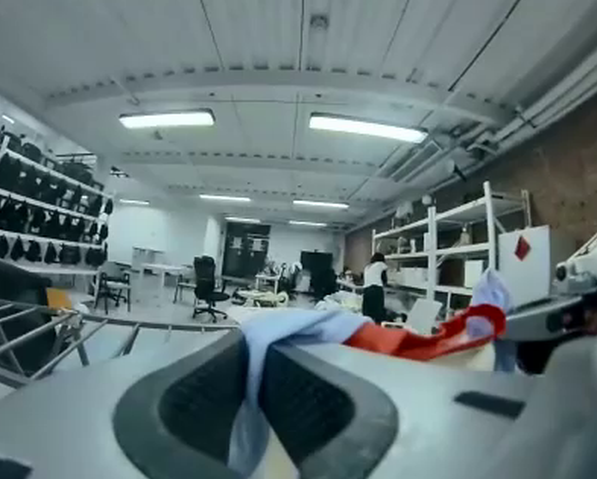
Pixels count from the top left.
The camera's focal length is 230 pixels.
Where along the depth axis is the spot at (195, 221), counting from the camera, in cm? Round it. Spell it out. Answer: Four hundred ninety-six centimetres.
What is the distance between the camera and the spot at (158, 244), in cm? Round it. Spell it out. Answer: Four hundred sixty-nine centimetres.
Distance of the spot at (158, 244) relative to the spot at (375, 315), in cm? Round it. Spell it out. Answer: Four hundred sixty-eight centimetres.
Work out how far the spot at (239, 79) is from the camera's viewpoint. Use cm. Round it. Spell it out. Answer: One hundred eighty centimetres.
